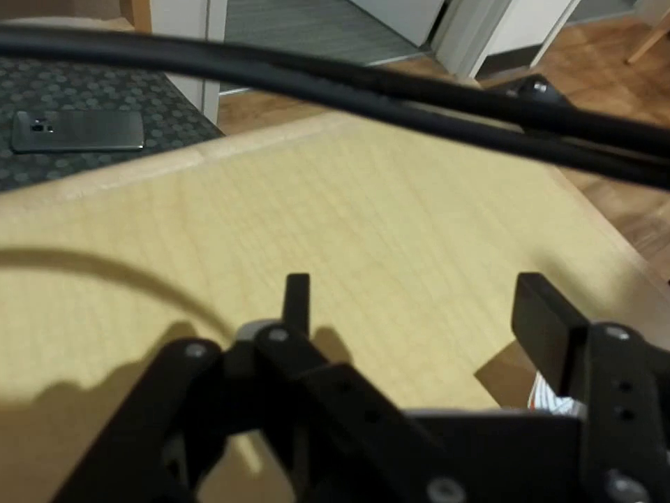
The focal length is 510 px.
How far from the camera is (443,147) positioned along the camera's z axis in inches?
13.59

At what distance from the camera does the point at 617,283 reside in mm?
318

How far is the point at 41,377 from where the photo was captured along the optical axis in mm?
205

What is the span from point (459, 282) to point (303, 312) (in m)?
0.170

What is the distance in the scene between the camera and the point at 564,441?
0.091m

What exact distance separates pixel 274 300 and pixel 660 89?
2.308 m

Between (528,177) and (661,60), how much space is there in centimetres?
231.8

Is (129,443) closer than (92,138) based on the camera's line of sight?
Yes

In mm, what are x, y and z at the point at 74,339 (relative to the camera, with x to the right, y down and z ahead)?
(-111, 37, 216)

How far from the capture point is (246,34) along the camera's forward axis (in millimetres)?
1570

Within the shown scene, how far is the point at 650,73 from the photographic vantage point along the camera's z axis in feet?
6.828

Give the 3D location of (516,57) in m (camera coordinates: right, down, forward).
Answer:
(0.627, -0.670, 1.786)

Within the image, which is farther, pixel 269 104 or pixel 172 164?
pixel 269 104

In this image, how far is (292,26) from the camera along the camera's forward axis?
1.651m

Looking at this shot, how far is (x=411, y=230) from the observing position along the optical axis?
0.978 feet

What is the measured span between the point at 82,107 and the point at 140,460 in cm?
67.7

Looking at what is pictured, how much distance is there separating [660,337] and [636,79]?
210.6 cm

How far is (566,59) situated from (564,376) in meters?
2.160

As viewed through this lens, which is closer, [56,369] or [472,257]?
[56,369]

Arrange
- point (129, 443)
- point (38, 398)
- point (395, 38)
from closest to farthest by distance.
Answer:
point (129, 443) → point (38, 398) → point (395, 38)

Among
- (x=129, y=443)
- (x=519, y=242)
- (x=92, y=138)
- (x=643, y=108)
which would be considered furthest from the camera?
(x=643, y=108)

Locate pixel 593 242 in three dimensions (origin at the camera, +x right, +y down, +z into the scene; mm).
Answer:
(166, -6, 333)

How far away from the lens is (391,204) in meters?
0.306
